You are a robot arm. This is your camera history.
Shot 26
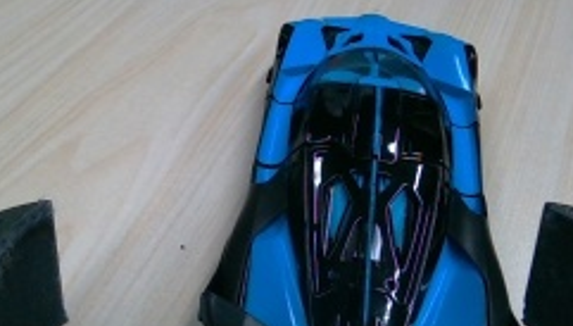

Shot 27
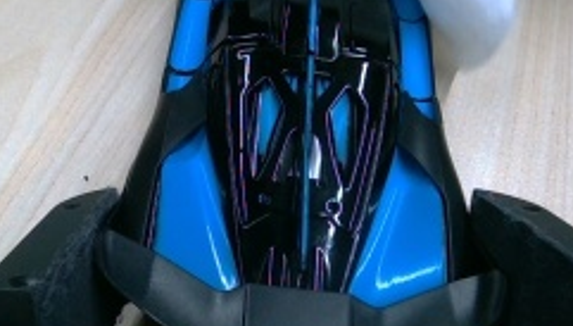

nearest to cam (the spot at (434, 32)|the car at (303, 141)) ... the car at (303, 141)
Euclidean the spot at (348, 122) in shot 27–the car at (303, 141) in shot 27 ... 0.9 centimetres
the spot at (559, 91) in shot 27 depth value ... 15.9 centimetres
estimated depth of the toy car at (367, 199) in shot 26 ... 12.8 centimetres
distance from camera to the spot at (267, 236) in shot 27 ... 8.1 centimetres
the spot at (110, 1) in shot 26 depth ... 23.3 centimetres
